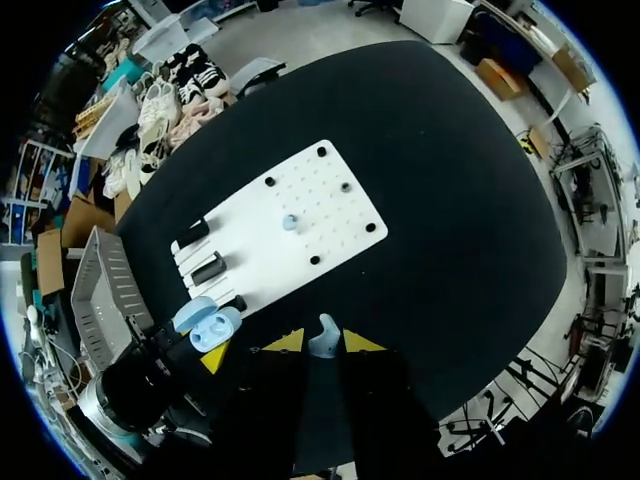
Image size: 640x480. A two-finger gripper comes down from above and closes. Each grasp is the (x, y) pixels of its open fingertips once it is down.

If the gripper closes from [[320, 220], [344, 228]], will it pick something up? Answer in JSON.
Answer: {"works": false, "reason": "misses"}

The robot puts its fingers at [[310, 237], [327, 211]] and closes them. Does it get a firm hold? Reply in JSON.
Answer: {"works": false, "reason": "misses"}

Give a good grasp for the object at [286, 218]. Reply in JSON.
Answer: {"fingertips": [[284, 238], [300, 212]]}

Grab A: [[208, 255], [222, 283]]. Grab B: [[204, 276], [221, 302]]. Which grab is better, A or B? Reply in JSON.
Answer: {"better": "A", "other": "finger_hits_object"}

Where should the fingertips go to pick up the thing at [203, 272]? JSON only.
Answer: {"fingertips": [[208, 256], [221, 282]]}

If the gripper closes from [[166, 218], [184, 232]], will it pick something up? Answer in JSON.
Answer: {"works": false, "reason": "misses"}

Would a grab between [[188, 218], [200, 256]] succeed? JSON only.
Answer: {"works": true}

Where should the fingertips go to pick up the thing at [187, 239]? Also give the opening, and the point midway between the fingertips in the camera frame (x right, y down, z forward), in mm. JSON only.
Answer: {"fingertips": [[194, 222], [202, 246]], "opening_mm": 41, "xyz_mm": [-186, -25, 271]}

